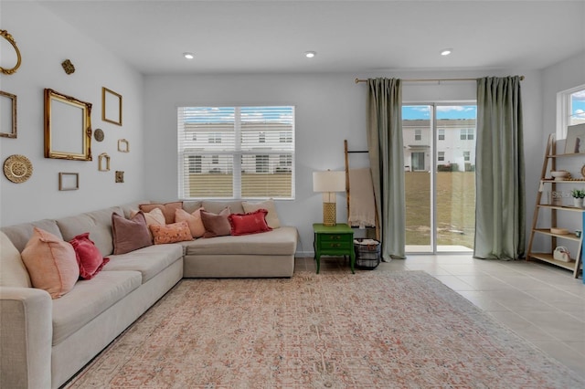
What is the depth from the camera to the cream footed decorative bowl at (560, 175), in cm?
414.8
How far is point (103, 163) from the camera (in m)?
3.769
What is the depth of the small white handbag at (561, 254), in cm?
412.1
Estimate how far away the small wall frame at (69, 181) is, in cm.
318.8
